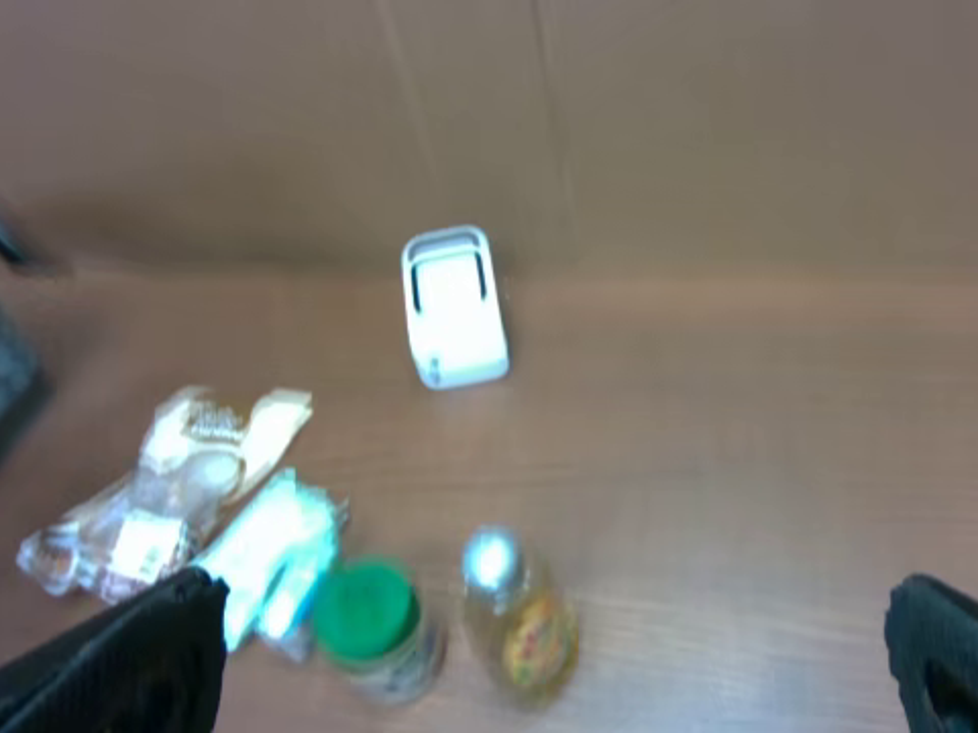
Which of the two gets the larger horizontal pixel coordinate, the green lid or the bottle at pixel [522, 622]?
the bottle
If a strip of tape covers one side edge of the picture far enough to hide the green lid but not the bottle at pixel [522, 622], which edge is it on: left or right?
left
